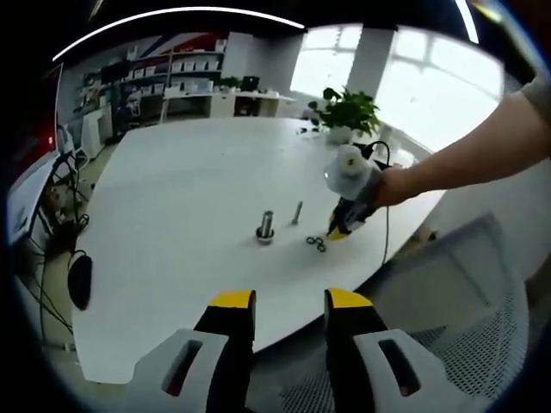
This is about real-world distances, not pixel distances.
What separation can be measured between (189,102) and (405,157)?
4.704 meters

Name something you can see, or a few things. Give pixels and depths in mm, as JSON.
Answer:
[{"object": "bolt", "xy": [297, 212], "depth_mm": 388}, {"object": "stud", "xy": [265, 225], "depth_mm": 324}, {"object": "washers", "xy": [316, 243], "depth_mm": 376}, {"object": "potted plant", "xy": [349, 112], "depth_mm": 856}]

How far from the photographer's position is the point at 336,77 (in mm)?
2645

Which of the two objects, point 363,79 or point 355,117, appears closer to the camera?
point 355,117

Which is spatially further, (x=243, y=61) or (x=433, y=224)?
(x=243, y=61)

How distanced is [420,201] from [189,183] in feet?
3.052

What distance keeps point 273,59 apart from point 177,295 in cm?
530.5

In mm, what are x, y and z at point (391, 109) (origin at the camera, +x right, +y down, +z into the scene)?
(1523, -1469, 2052)

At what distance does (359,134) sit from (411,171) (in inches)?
36.06

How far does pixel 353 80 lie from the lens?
7.658 ft

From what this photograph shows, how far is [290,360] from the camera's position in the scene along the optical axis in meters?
0.195

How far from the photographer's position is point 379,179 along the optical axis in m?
0.254

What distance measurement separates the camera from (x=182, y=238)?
30.9 centimetres

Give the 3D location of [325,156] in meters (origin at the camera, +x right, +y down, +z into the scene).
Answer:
(0.173, -0.246, 0.794)

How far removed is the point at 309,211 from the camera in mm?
456

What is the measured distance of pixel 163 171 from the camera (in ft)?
1.509

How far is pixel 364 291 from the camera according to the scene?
306mm

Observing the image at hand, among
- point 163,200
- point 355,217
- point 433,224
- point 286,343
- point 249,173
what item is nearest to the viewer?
point 286,343
